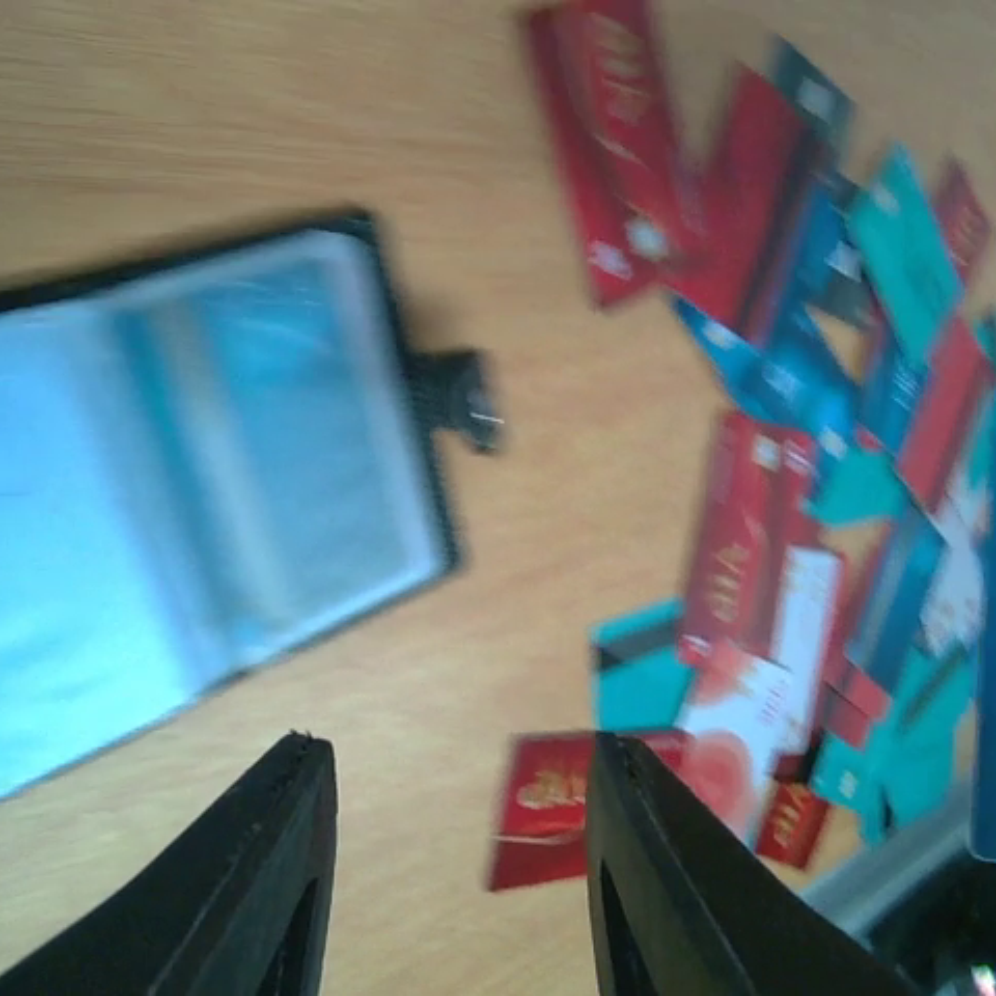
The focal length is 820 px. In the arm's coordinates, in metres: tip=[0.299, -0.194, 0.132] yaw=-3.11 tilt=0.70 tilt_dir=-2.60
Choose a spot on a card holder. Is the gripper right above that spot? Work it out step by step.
Card holder: at (96, 492)
Where the gripper would land: (177, 585)
Gap right in the picture ≈ -0.016 m
Gap up in the picture ≈ 0.024 m
Picture right, in the arm's axes = (cos(yaw), sin(yaw)) = (cos(-3.11), sin(-3.11)) = (-1.000, -0.032)
Picture up, in the arm's axes = (-sin(yaw), cos(yaw)) = (0.032, -1.000)
Move = gap right · picture right + gap up · picture up = -0.016 · (-1.000, -0.032) + 0.024 · (0.032, -1.000) = (0.017, -0.023) m
Goal = tip + move = (0.299, -0.194) + (0.017, -0.023) = (0.316, -0.217) m
Length of the move = √(0.017² + (-0.023)²) = 0.029 m
Lined up (within 0.02 m)? 0.029 ≥ 0.02, so no
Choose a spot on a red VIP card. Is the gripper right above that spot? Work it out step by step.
Red VIP card: at (542, 804)
Where the gripper would land: (177, 585)
Gap right in the picture ≈ 0.120 m
Gap up in the picture ≈ -0.094 m
Picture right, in the arm's axes = (cos(yaw), sin(yaw)) = (cos(-3.11), sin(-3.11)) = (-1.000, -0.032)
Picture up, in the arm's axes = (-sin(yaw), cos(yaw)) = (0.032, -1.000)
Move = gap right · picture right + gap up · picture up = 0.120 · (-1.000, -0.032) + (-0.094) · (0.032, -1.000) = (-0.123, 0.090) m
Goal = tip + move = (0.299, -0.194) + (-0.123, 0.090) = (0.176, -0.104) m
Length of the move = √((-0.123)² + 0.090²) = 0.152 m
Lined up (within 0.02 m)? 0.152 ≥ 0.02, so no
